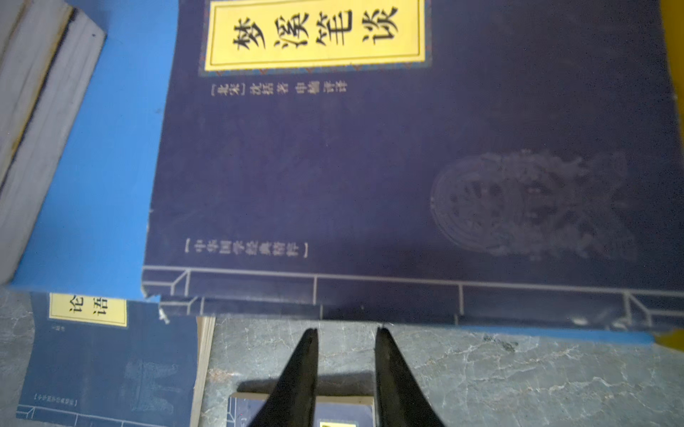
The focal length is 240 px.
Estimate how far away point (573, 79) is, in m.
0.08
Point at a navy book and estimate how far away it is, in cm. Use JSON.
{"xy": [424, 159], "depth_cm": 8.4}
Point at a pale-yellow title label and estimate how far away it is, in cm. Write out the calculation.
Pixel: (262, 34)
Opposite edges: (207, 35), (425, 31)
Size in the image = √((425 - 207)² + (35 - 31)²) = 218 px
True size ≈ 8.8 cm
Distance from the camera = focal length · true size / size in the image = 240 · 8.8 / 218 = 9.7 cm
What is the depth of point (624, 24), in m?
0.08
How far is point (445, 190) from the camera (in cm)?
8.1
